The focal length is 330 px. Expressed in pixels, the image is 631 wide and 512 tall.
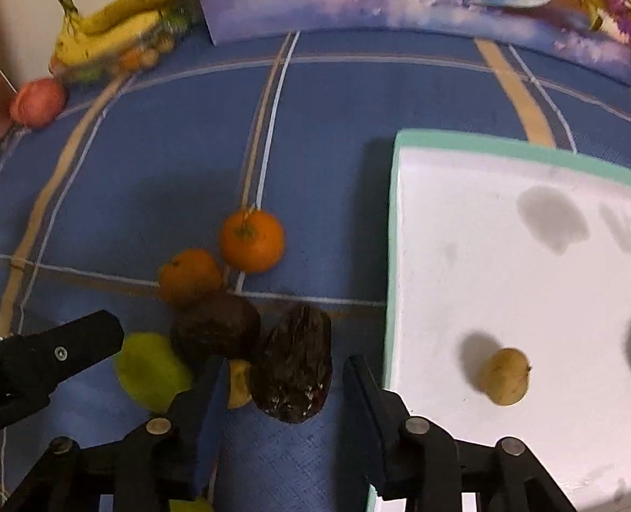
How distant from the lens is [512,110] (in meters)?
0.211

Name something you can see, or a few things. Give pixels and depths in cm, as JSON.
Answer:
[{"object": "small yellow-brown fruit", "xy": [505, 375], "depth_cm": 12.4}, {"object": "red apple", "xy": [38, 102], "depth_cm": 28.8}, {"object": "rounder dark fruit", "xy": [215, 332], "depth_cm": 14.4}, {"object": "dark wrinkled fruit", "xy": [293, 364], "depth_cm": 13.6}]

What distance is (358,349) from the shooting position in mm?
160

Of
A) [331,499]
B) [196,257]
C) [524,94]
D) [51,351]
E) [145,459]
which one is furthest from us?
[524,94]

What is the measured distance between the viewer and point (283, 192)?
20.5cm

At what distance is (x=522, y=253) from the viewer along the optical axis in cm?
16.8

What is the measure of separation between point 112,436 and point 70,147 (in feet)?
0.982

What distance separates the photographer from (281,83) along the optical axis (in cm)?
25.4

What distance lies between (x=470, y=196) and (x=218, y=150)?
0.176m

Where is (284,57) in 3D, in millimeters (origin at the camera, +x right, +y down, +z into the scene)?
(-25, -190, 275)

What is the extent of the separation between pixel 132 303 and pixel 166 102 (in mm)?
201

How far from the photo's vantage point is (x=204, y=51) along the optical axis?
0.312 meters

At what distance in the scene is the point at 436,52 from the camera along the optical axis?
0.844 feet

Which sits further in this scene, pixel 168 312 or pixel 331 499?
pixel 168 312

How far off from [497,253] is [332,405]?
0.404ft

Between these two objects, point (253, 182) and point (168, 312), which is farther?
point (253, 182)

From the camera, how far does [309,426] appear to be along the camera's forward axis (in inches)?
5.77

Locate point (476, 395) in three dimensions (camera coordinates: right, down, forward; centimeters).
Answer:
(8.2, 6.7, 14.0)
